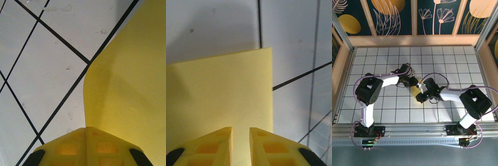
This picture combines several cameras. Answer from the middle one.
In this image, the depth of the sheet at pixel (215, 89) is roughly 92 mm.
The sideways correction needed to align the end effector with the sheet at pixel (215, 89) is 17 mm left.
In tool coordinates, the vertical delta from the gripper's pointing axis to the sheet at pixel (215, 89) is 28 mm up.
